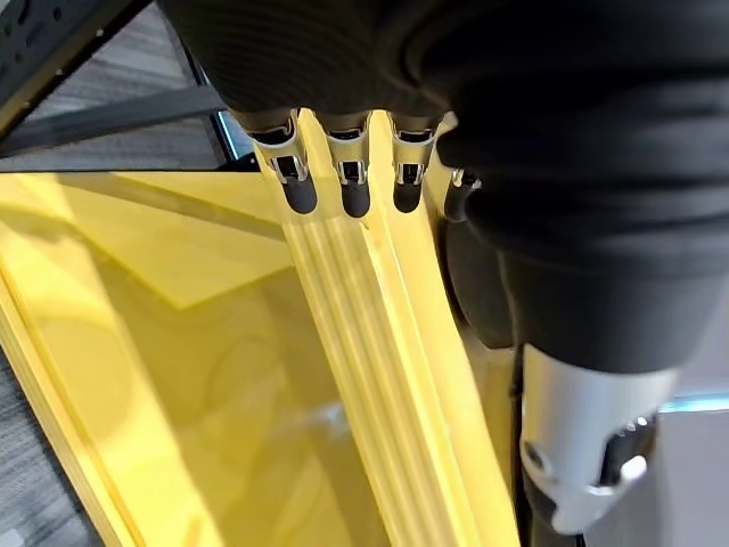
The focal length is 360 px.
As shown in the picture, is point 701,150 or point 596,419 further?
point 596,419

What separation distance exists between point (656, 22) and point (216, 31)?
0.221ft

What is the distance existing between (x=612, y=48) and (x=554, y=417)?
0.058 metres

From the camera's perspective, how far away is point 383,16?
53 millimetres

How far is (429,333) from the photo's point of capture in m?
0.203

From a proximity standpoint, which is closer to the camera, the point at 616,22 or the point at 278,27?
the point at 616,22

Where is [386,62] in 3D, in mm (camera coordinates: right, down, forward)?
(2, -40, 62)

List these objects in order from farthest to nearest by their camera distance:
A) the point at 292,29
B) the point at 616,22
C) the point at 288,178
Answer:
the point at 288,178, the point at 292,29, the point at 616,22

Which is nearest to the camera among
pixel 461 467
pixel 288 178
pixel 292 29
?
pixel 292 29

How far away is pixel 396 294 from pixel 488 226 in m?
0.112

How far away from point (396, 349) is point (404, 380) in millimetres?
16

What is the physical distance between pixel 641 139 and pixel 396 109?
0.056 metres

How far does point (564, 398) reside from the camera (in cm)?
6.5

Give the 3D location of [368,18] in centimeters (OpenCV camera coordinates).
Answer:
(-0.1, -4.2, 5.5)

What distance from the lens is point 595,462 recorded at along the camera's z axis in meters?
0.068

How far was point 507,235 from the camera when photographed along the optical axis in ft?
0.190

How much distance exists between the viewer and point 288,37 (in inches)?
2.51

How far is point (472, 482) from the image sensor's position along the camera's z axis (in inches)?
8.27

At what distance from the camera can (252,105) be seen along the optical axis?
88 mm

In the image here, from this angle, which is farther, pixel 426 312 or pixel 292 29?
pixel 426 312

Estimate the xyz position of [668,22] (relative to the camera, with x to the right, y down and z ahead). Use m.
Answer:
(0.031, -0.028, 0.037)

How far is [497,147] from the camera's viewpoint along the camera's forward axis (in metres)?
0.053

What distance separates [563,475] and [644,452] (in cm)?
1.5
